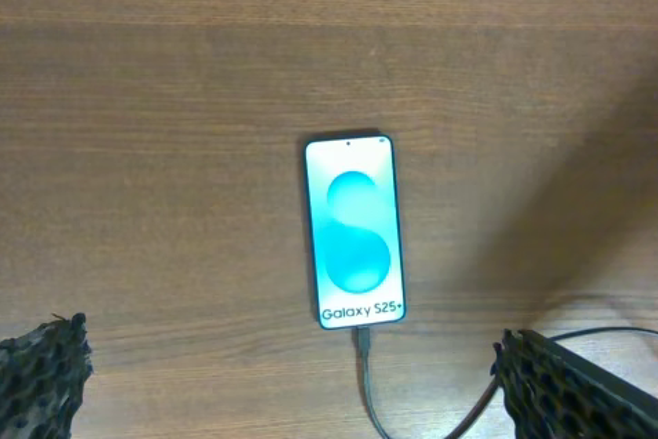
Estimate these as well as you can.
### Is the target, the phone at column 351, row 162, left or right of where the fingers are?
Right.

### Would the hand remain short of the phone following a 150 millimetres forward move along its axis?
Yes.

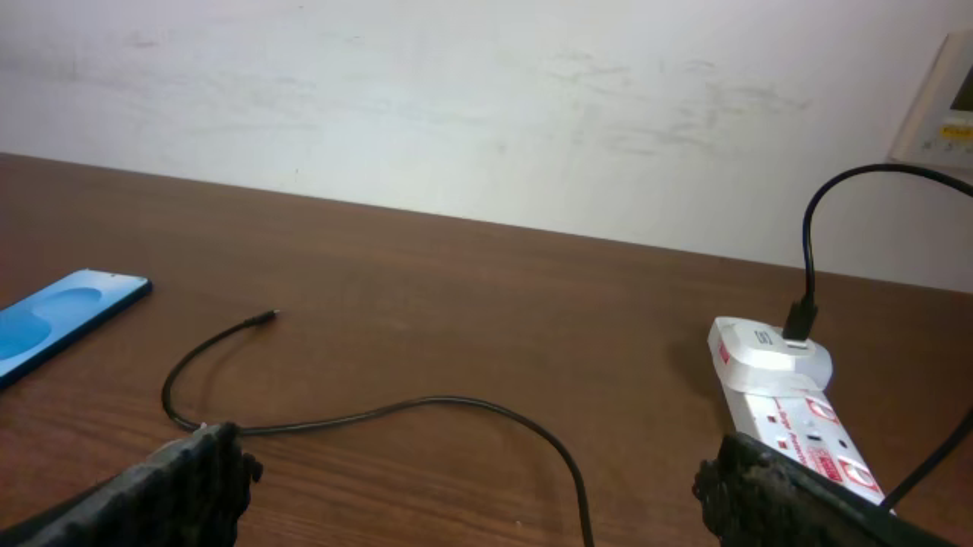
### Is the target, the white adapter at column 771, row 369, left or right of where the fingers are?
Right.

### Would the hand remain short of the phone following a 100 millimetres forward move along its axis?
Yes.

